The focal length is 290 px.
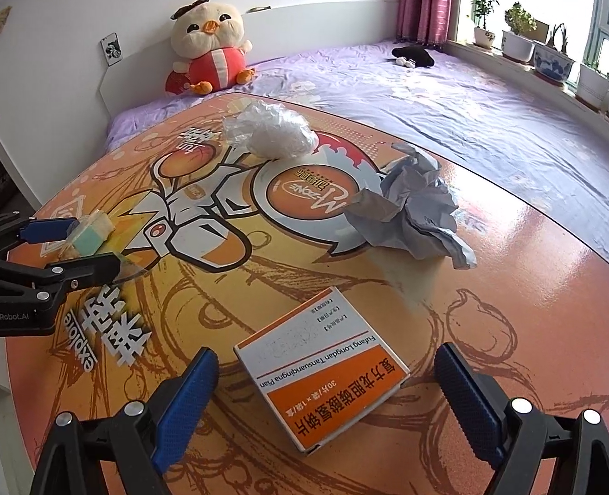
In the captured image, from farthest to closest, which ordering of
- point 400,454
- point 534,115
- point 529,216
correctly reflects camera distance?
point 534,115 > point 529,216 > point 400,454

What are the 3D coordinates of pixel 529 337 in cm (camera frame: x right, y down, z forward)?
(11.5, 4.4, 10.7)

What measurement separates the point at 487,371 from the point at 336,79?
4.007 ft

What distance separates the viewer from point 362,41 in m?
1.393

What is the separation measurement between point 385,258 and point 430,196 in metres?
0.041

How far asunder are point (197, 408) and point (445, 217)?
15.0cm

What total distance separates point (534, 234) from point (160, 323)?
0.243 metres

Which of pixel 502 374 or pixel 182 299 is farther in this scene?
pixel 182 299

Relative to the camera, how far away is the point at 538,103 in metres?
0.914

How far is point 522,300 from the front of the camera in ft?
0.398

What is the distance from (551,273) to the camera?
13.0cm

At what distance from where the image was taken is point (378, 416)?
0.096 m

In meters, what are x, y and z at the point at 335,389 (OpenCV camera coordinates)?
(0.010, 0.049, 0.090)

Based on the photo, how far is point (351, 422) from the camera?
84mm

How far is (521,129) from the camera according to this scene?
0.772 m

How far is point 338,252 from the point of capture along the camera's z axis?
154 millimetres

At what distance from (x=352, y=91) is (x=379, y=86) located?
13.5cm

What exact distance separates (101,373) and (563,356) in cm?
24.9

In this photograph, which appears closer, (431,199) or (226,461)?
(226,461)

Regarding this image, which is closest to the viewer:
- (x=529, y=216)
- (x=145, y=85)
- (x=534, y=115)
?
(x=529, y=216)

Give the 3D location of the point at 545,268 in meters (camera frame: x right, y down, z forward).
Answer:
(0.152, 0.010, 0.133)

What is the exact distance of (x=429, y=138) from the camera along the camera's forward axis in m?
0.710

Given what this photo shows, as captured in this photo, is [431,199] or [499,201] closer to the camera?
[431,199]
